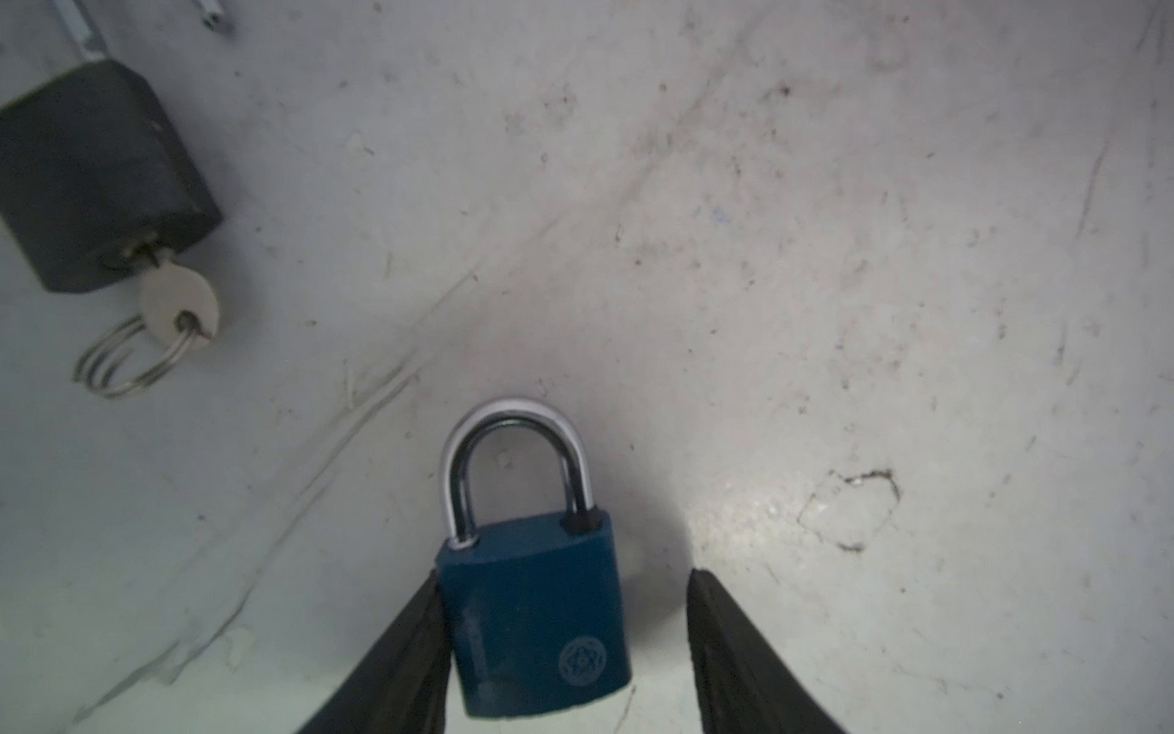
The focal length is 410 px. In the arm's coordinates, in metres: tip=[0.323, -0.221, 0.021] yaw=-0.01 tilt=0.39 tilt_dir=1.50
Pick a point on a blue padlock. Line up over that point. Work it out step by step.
Blue padlock: pixel (534, 610)
Where the gripper would land: (573, 600)
Gap right in the picture ≈ -0.008 m
Gap up in the picture ≈ 0.005 m, ignoring height (the point only appears below the landing spot because of the viewpoint)
Picture right, in the arm's axes = (cos(yaw), sin(yaw)) = (cos(-0.01), sin(-0.01)) = (1.000, -0.010)
Picture up, in the arm's axes = (-sin(yaw), cos(yaw)) = (0.010, 1.000)
Move = gap right * picture right + gap up * picture up = -0.008 * (1.000, -0.010) + 0.005 * (0.010, 1.000) = (-0.008, 0.005) m
Target = tip + move = (0.323, -0.221) + (-0.008, 0.005) = (0.315, -0.216) m
Length of the move = sqrt((-0.008)^2 + 0.005^2) = 0.009 m
Lined up to begin with (within 0.02 m)? 0.009 < 0.02, so yes
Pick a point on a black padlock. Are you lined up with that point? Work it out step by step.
Black padlock: pixel (95, 172)
Where the gripper would land: (573, 600)
Gap right in the picture ≈ -0.088 m
Gap up in the picture ≈ 0.084 m
Picture right, in the arm's axes = (cos(yaw), sin(yaw)) = (cos(-0.01), sin(-0.01)) = (1.000, -0.010)
Picture up, in the arm's axes = (-sin(yaw), cos(yaw)) = (0.010, 1.000)
Move = gap right * picture right + gap up * picture up = -0.088 * (1.000, -0.010) + 0.084 * (0.010, 1.000) = (-0.087, 0.085) m
Target = tip + move = (0.323, -0.221) + (-0.087, 0.085) = (0.236, -0.136) m
Length of the move = sqrt((-0.087)^2 + 0.085^2) = 0.122 m
Lined up (within 0.02 m)? 0.122 >= 0.02, so no
